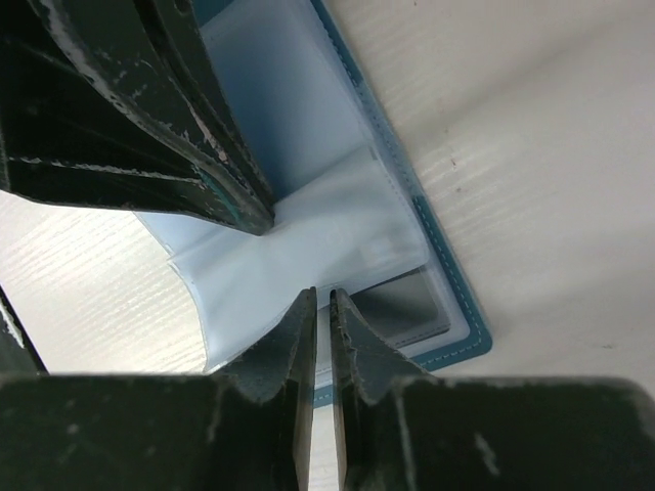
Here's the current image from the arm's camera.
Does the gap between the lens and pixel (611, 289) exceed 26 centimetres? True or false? False.
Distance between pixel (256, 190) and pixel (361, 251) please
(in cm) Approximately 4.1 centimetres.
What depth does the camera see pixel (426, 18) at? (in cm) Approximately 14.0 centimetres.
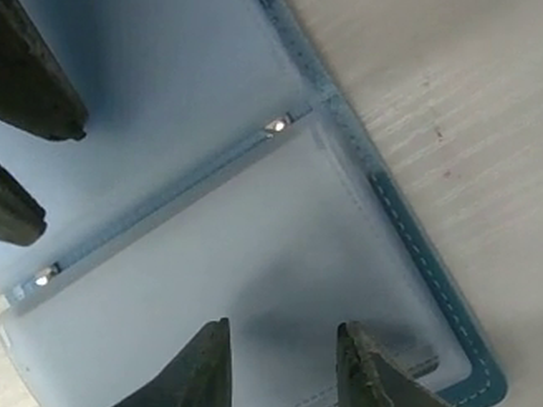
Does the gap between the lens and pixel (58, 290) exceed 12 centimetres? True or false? True.
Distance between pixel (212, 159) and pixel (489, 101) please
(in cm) Approximately 6.1 centimetres.
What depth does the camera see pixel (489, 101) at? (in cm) Approximately 15.0 centimetres.
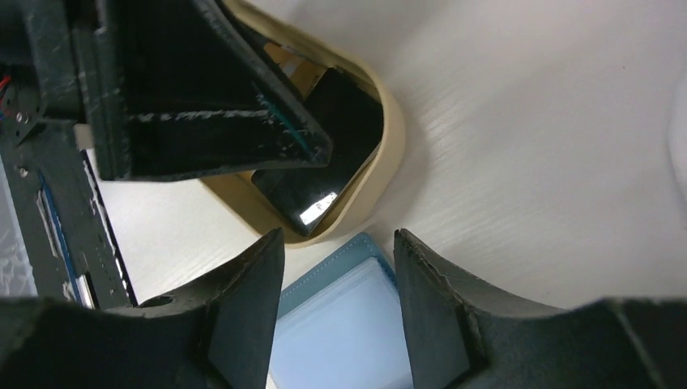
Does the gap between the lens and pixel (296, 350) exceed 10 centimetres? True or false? True.
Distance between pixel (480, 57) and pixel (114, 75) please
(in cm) Approximately 16.3 centimetres.
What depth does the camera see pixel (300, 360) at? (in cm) Approximately 21.5 centimetres.
